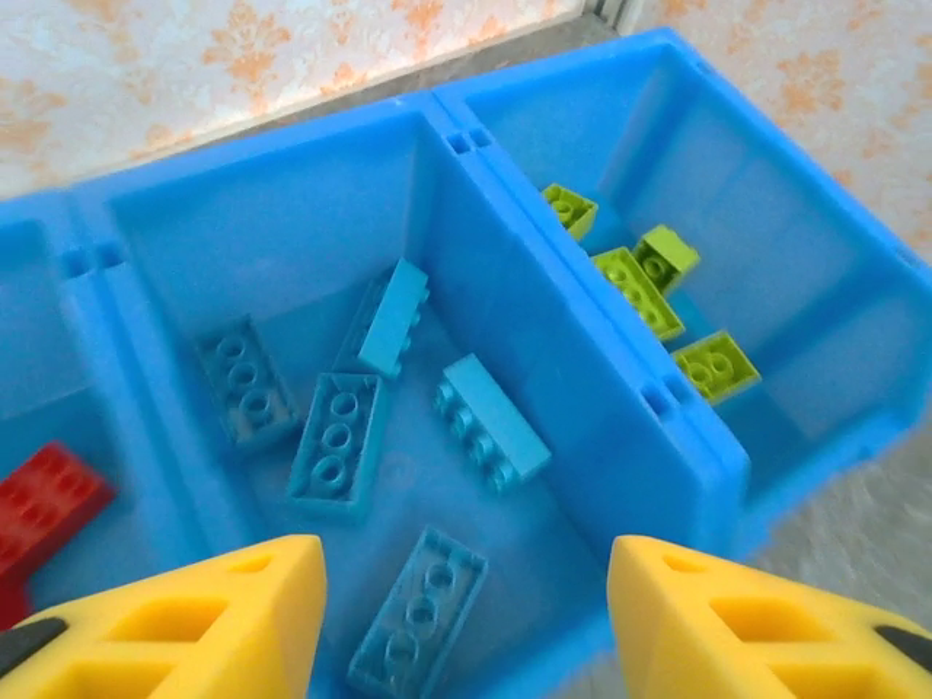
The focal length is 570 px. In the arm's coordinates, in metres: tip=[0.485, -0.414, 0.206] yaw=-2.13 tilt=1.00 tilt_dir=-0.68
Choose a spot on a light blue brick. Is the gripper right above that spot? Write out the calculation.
Light blue brick: at (399, 658)
Spot straight below the gripper: (397, 637)
Gap right in the picture: about 0.002 m
Gap up in the picture: about -0.007 m
Picture right, in the arm's axes = (cos(yaw), sin(yaw)) = (cos(-2.13), sin(-2.13)) = (-0.531, -0.848)
Picture up, in the arm's axes = (-sin(yaw), cos(yaw)) = (0.848, -0.531)
Move = gap right * picture right + gap up * picture up = 0.002 * (-0.531, -0.848) + (-0.007) * (0.848, -0.531) = (-0.007, 0.002) m
Target = tip + move = (0.485, -0.414) + (-0.007, 0.002) = (0.478, -0.412) m
Length of the move = sqrt((-0.007)^2 + 0.002^2) = 0.007 m
Lined up (within 0.02 m)? 0.007 < 0.02, so yes
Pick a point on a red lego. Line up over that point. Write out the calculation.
Red lego: at (53, 494)
Spot straight below the gripper: (397, 637)
Gap right in the picture: about -0.148 m
Gap up in the picture: about 0.052 m
Picture right, in the arm's axes = (cos(yaw), sin(yaw)) = (cos(-2.13), sin(-2.13)) = (-0.531, -0.848)
Picture up, in the arm's axes = (-sin(yaw), cos(yaw)) = (0.848, -0.531)
Move = gap right * picture right + gap up * picture up = -0.148 * (-0.531, -0.848) + 0.052 * (0.848, -0.531) = (0.123, 0.098) m
Target = tip + move = (0.485, -0.414) + (0.123, 0.098) = (0.608, -0.316) m
Length of the move = sqrt(0.123^2 + 0.098^2) = 0.157 m
Lined up before the move (within 0.02 m)? 0.157 >= 0.02, so no
